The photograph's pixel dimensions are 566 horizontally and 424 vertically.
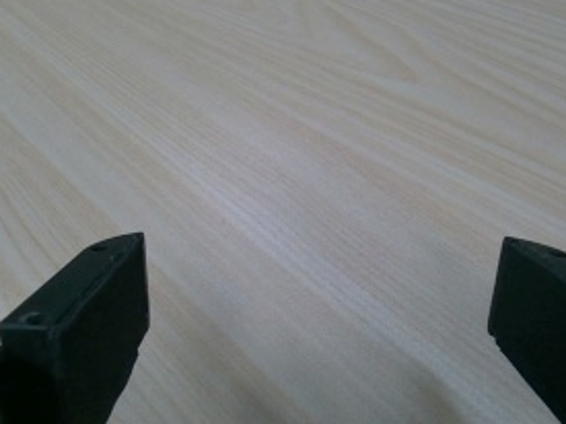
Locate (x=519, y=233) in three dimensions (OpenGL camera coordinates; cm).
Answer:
(7.6, -0.7, -14.5)

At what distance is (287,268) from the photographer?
0.14 m

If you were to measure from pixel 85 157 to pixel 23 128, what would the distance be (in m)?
0.04

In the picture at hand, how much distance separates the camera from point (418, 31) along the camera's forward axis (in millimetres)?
213

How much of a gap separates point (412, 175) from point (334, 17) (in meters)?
0.11

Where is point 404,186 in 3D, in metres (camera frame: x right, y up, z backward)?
(0.043, 0.009, -0.158)

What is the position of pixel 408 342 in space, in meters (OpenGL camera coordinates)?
(0.035, -0.037, -0.125)

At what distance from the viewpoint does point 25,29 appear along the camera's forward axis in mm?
231

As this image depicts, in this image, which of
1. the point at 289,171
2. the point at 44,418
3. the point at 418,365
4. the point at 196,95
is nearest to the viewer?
the point at 44,418

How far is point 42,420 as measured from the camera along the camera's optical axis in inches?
2.52

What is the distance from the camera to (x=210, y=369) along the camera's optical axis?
123mm

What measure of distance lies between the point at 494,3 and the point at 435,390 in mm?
195

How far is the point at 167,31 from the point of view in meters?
0.22

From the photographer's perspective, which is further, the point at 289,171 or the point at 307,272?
the point at 289,171

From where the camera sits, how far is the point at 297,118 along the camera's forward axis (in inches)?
7.16

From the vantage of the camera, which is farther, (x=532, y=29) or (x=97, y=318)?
(x=532, y=29)

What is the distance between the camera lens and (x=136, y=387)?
0.12m

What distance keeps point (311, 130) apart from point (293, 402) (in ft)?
0.34

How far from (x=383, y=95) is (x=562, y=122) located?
0.07 meters

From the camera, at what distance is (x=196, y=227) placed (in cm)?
15.2

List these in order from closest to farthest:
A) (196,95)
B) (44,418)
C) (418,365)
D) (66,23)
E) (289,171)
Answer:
(44,418), (418,365), (289,171), (196,95), (66,23)

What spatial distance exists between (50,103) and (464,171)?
0.17 m
